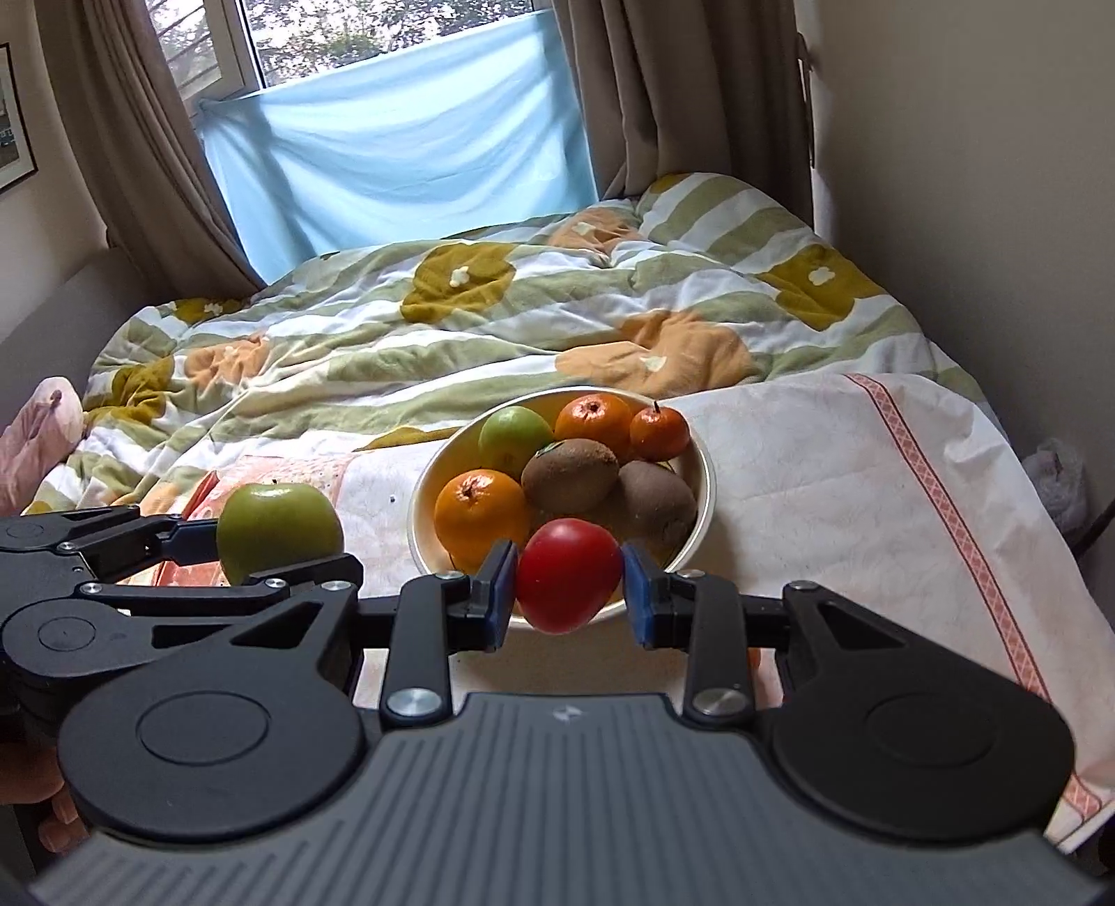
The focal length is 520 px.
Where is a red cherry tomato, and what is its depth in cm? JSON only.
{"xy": [571, 567], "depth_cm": 12.8}
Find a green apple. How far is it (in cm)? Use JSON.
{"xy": [269, 527], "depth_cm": 16.8}
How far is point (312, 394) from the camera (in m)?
0.864
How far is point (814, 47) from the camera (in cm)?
93.5
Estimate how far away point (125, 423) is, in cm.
82.6
